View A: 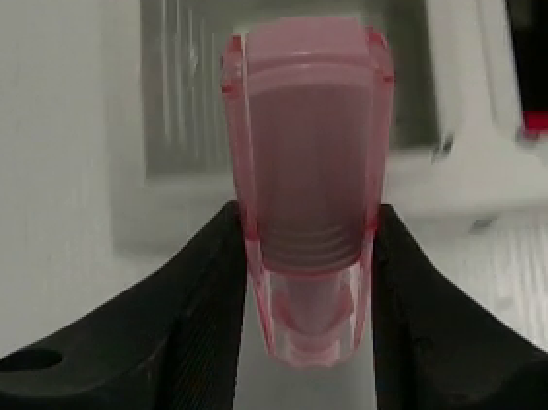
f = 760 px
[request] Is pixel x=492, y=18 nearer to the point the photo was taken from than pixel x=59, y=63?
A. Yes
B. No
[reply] A.
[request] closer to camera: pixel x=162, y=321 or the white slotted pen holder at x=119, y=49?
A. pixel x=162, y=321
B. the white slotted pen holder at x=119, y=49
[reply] A.
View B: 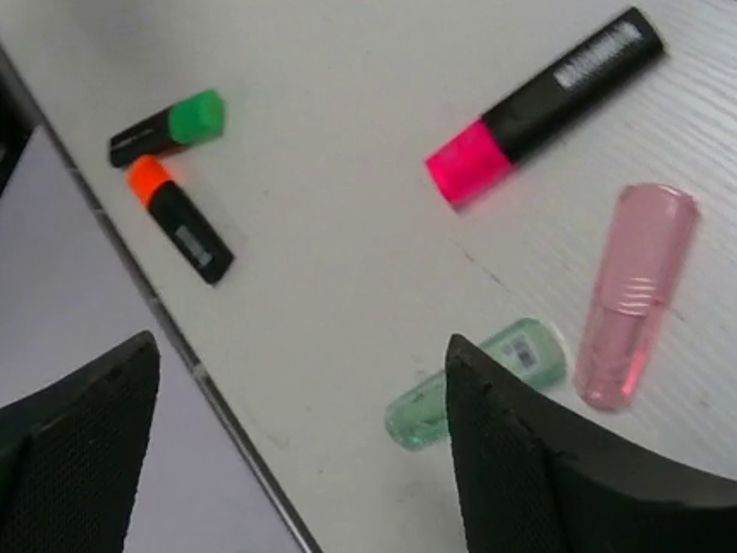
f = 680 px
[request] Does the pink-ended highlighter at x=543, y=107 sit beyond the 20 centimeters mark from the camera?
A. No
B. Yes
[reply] B.
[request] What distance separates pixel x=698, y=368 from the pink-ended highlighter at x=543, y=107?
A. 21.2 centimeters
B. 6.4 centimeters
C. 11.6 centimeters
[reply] C.
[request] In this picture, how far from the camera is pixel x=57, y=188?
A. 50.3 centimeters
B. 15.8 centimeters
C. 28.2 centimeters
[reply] A.
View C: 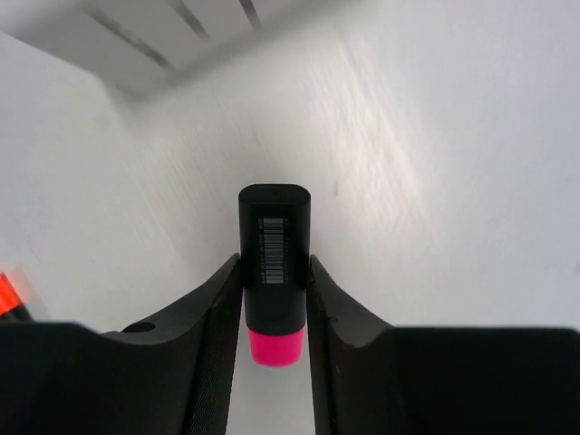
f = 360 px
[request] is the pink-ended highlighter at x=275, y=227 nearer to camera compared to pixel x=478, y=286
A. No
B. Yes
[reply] B.
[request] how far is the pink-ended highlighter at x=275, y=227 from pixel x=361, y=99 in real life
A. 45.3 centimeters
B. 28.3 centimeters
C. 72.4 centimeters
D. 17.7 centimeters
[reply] D.
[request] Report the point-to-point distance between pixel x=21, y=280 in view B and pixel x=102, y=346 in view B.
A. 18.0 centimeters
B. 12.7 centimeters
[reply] B.
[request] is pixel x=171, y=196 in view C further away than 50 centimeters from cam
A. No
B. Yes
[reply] A.
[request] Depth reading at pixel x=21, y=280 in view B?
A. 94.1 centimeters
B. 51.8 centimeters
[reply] B.
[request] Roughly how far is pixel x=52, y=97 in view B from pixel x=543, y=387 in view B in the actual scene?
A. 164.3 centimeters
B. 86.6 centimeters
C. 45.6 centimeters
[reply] C.
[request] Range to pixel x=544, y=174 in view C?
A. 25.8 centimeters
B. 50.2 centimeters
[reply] A.
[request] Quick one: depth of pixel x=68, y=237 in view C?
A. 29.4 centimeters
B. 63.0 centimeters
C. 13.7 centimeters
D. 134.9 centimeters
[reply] A.
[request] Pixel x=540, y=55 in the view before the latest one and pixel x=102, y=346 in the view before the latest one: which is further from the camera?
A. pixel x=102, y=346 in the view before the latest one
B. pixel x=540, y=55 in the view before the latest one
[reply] A.
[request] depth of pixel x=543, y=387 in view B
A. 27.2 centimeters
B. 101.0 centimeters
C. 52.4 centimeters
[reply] A.
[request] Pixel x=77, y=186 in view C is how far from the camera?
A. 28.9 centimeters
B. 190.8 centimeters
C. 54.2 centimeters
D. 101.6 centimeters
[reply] A.
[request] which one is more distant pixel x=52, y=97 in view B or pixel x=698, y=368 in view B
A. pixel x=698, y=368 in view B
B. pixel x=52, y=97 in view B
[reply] B.
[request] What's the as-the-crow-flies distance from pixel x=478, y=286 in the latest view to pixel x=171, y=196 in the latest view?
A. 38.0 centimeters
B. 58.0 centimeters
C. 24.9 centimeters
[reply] C.
